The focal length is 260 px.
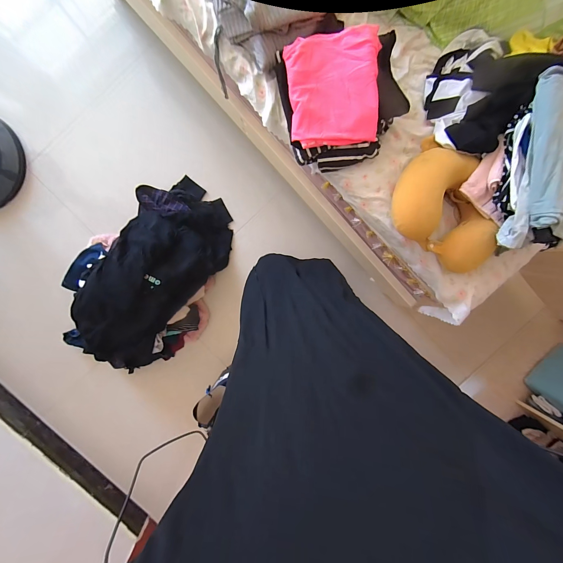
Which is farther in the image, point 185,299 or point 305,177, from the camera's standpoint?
point 185,299

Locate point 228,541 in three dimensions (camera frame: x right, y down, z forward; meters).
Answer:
(-0.044, 0.219, 0.222)

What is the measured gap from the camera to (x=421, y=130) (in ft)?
2.130

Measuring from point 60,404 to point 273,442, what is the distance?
140.6 centimetres

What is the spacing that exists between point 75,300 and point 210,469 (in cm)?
87.5

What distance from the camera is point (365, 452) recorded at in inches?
9.56

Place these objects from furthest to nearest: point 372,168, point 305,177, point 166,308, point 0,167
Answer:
point 0,167
point 166,308
point 305,177
point 372,168

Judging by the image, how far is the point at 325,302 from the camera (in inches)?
26.24

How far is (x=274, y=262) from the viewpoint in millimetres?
979

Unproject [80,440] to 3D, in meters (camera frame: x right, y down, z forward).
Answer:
(-0.931, 0.736, 1.222)

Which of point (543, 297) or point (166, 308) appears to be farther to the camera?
point (543, 297)

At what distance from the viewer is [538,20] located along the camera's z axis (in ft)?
1.973

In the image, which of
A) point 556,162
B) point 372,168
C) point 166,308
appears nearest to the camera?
point 556,162

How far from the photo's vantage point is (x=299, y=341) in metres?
0.532

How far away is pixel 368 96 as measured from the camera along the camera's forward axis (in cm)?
55.2

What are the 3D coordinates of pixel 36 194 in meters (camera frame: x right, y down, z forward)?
(-1.074, -0.379, 1.155)

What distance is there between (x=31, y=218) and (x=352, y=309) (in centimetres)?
143.2

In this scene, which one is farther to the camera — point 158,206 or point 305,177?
point 158,206

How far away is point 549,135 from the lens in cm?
48.8

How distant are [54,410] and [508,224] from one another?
1790mm

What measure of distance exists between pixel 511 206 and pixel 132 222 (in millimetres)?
1178

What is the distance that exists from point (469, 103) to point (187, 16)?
2.308 ft

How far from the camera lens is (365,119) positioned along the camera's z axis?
568mm
